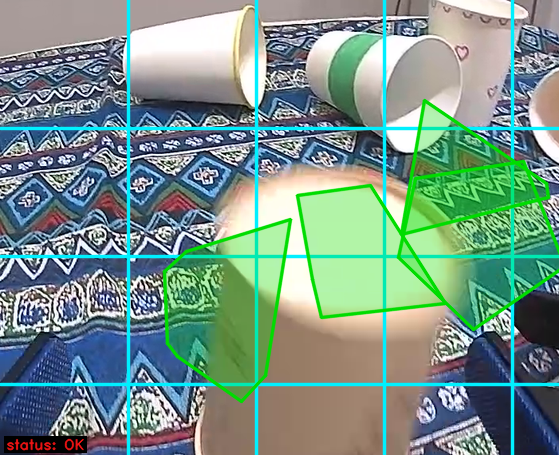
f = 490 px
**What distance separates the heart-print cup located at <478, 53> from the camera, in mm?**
292

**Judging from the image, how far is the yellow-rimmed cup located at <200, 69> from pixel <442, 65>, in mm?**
159

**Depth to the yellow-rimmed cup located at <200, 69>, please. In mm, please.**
306

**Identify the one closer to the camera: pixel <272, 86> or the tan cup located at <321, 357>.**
tan cup located at <321, 357>

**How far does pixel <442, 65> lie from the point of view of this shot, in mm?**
299

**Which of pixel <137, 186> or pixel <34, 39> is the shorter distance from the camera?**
pixel <137, 186>

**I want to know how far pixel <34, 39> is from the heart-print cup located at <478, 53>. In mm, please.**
1049

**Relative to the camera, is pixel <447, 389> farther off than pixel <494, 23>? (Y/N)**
N

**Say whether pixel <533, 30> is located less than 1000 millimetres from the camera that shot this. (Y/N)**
Y

